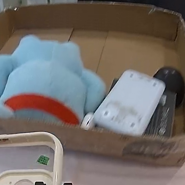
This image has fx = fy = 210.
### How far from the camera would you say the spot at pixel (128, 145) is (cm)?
about 25.9 centimetres

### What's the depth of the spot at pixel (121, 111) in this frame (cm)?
about 27.0 centimetres

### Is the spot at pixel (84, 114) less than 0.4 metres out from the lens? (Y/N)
Y

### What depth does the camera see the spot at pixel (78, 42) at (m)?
about 0.505 metres

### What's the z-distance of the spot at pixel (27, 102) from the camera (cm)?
about 27.3 centimetres

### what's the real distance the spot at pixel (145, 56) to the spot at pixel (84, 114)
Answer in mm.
about 222 millimetres

